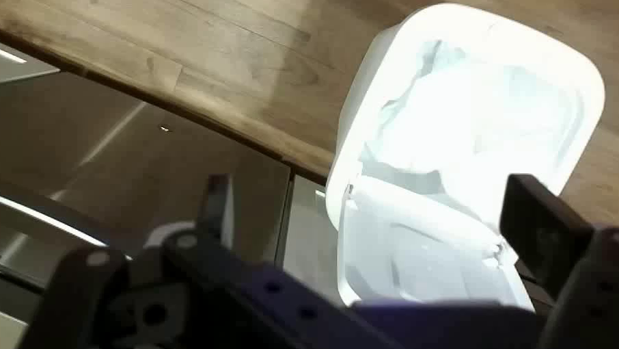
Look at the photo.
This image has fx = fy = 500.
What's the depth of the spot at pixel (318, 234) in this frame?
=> ~944 millimeters
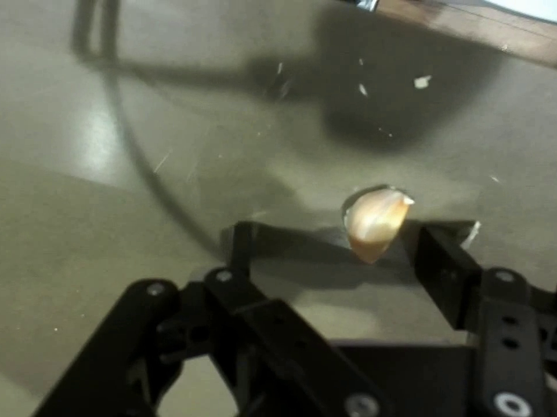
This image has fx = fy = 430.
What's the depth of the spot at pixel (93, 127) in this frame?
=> ~149 millimeters
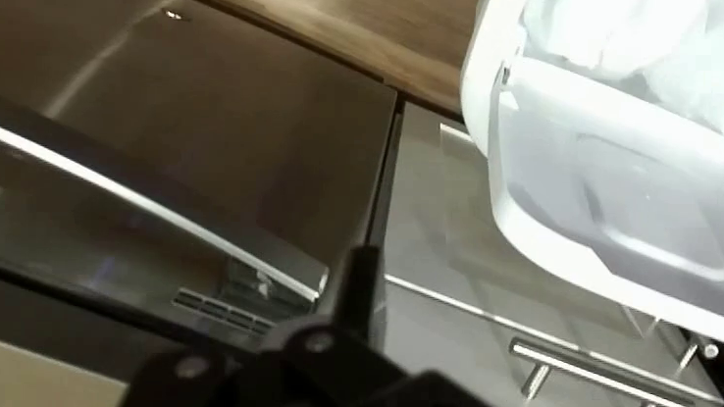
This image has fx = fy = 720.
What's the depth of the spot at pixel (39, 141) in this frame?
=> ~396 millimeters
